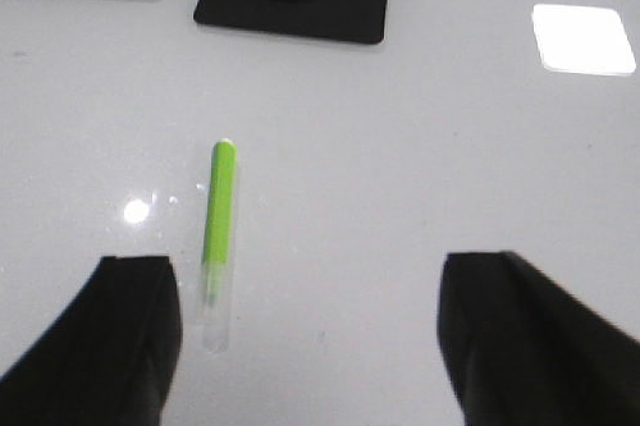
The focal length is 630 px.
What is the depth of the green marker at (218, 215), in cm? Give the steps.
Physical size ≈ 13.9 cm
Edges: (213, 348), (222, 141)
Size in the image = √((222 - 213)² + (348 - 141)²) = 207 px
Depth = focal length × physical size / size in the image = 630 × 13.9 / 207 = 42.3 cm
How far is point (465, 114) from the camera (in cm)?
48.3
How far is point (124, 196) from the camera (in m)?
0.43
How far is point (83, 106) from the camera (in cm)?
47.8
